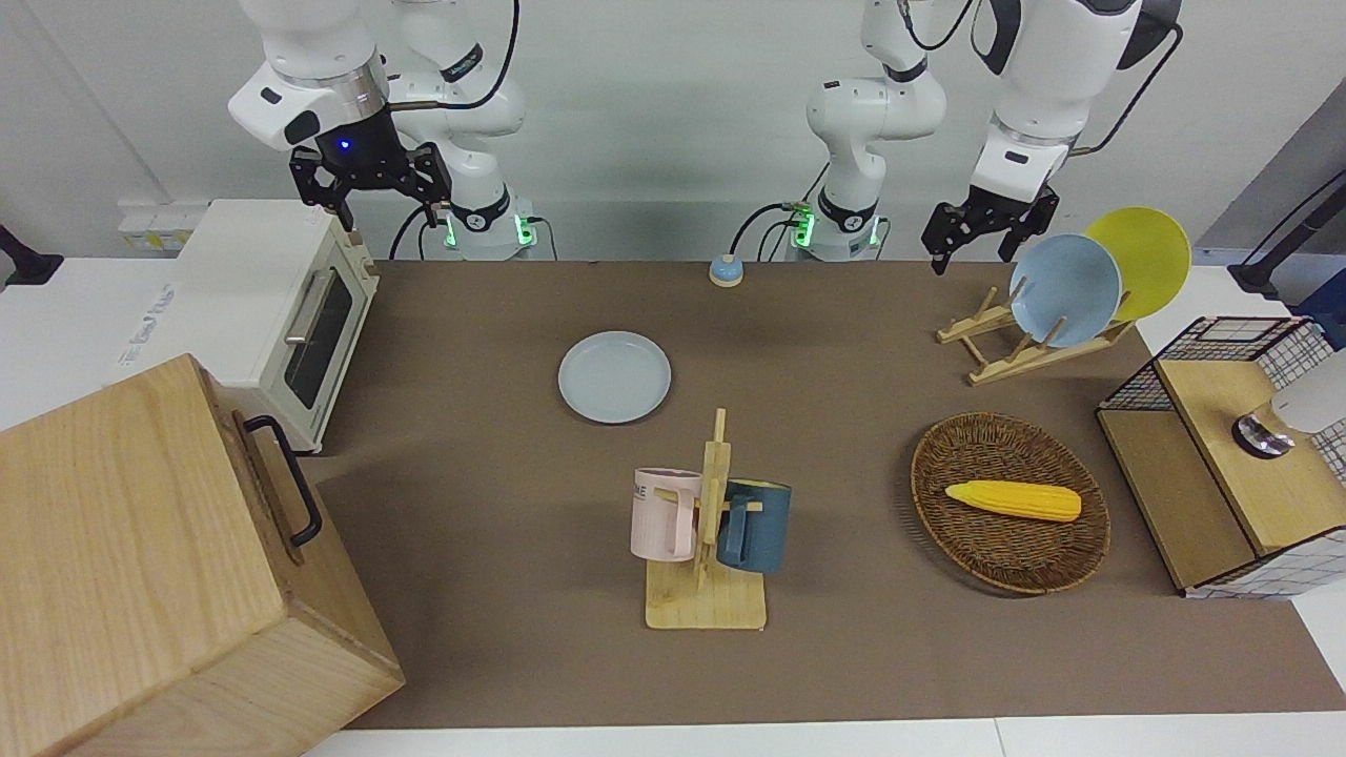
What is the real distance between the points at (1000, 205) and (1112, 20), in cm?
20.1
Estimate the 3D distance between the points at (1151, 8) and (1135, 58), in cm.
4.9
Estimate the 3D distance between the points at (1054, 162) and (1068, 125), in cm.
3.5
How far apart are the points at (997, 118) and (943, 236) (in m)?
0.14
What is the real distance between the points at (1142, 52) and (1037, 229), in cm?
20.6
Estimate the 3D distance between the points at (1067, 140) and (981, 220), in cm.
12.9
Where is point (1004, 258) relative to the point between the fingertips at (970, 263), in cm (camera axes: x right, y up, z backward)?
4.3, 0.6, 0.4
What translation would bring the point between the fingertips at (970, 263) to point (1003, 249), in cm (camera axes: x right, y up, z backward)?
4.1, 1.7, 0.4
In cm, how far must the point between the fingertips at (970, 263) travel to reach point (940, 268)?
5.2
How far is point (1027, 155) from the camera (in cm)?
64.0
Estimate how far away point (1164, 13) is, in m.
0.61
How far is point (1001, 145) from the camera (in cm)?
65.0
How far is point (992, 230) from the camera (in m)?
0.77
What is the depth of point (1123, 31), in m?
0.55
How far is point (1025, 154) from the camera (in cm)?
64.1
